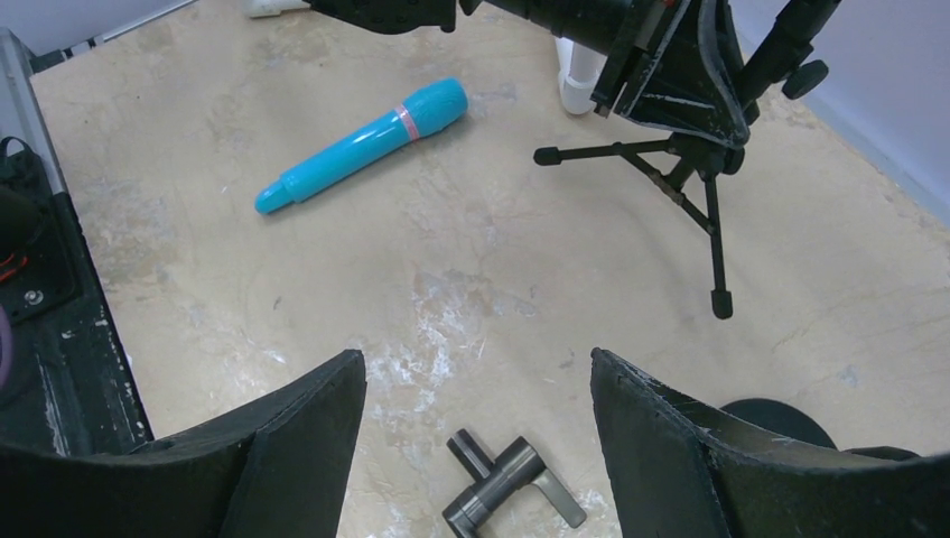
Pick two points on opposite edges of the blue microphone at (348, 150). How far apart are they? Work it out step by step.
True size ≈ 23.1 cm
Edge pixels: (255, 199), (464, 92)
Size in the image = √((464 − 255)² + (199 − 92)²) = 235 px
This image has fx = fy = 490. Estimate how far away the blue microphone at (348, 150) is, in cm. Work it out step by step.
Depth = focal length × true size ÷ size in the image = 490 × 23.1 ÷ 235 = 48.2 cm
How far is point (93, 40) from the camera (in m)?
0.620
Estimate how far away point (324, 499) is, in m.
0.107
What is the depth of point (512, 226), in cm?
46.9
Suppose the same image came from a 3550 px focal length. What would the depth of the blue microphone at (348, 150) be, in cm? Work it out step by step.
Depth = focal length × true size ÷ size in the image = 3550 × 23.1 ÷ 235 = 349.0 cm
